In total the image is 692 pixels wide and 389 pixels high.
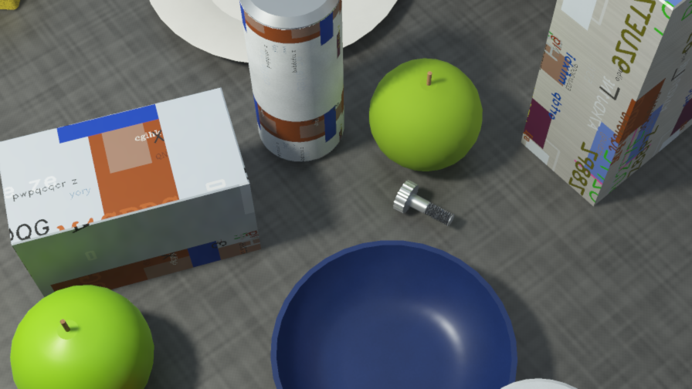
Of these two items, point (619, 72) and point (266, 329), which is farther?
point (266, 329)

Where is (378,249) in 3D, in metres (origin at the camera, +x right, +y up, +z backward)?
(0.018, -0.030, -0.562)

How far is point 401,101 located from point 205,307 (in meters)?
0.161

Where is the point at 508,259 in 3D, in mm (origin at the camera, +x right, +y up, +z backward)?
(94, -38, -590)

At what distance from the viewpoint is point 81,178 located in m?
0.531

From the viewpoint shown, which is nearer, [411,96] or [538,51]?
[411,96]

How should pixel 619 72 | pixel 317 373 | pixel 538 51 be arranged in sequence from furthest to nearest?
1. pixel 538 51
2. pixel 317 373
3. pixel 619 72

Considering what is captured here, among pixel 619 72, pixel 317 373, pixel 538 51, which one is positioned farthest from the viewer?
pixel 538 51

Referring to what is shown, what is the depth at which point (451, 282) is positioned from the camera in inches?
22.07

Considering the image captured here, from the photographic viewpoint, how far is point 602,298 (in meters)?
0.577

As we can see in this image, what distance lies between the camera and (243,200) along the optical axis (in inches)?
21.33

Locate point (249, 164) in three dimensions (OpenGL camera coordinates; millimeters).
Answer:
(-59, 19, -624)

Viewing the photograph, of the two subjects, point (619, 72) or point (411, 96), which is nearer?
point (619, 72)

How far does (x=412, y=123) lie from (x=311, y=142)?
6.6cm

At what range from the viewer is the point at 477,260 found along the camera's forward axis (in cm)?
59.0

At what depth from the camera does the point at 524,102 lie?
25.42 inches

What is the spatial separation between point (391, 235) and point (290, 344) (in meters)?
0.097

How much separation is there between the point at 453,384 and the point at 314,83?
179mm

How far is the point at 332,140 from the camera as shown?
0.615 m

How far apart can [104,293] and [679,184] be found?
1.120 ft

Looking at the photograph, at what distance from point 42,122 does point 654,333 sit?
0.389m

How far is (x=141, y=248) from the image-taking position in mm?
553

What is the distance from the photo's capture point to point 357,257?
0.562 m
